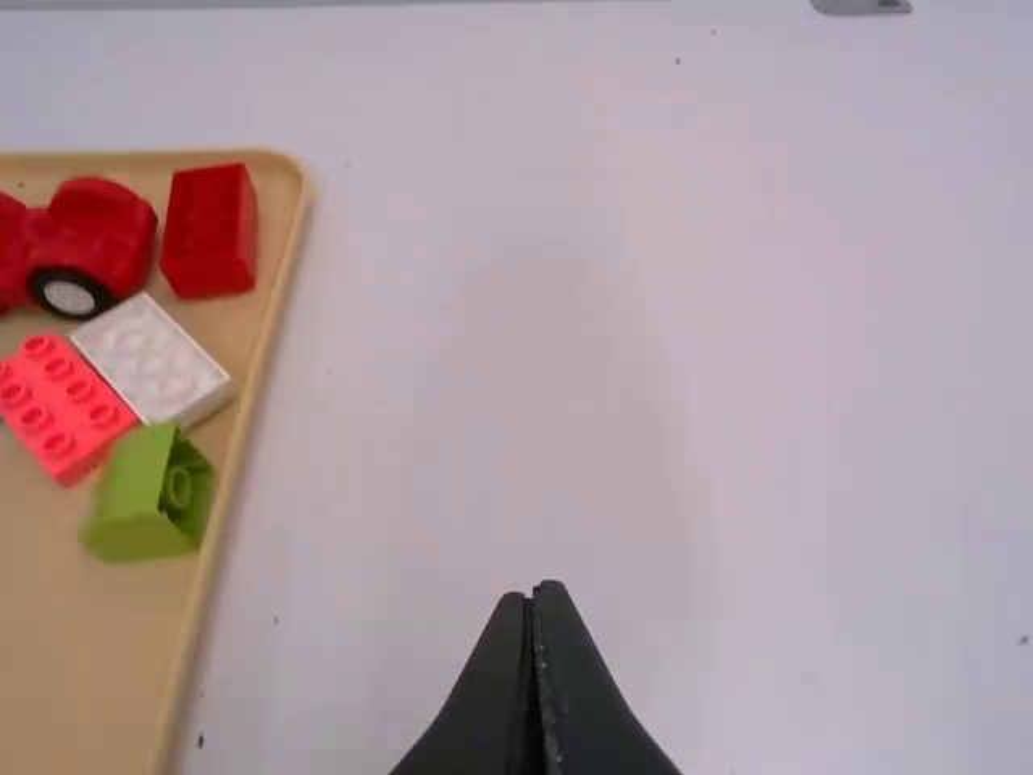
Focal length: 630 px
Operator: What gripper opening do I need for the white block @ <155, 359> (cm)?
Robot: approximately 3cm
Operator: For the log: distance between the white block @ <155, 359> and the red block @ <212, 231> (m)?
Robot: approximately 0.06m
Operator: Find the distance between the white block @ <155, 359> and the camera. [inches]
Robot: approximately 9in
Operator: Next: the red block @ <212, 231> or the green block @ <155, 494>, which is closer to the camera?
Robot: the green block
